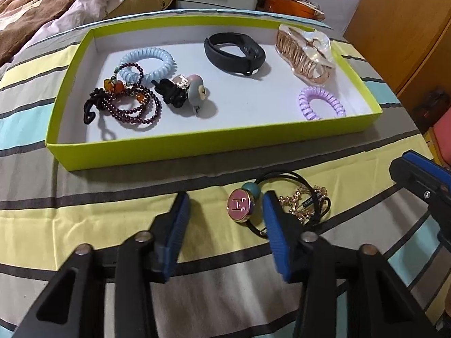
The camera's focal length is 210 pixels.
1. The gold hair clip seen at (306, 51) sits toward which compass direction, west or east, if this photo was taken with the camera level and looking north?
East
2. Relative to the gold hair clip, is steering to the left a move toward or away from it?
Away from
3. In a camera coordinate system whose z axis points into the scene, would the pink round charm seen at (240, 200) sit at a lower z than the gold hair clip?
Yes
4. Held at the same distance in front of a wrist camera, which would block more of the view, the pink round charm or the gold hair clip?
The gold hair clip
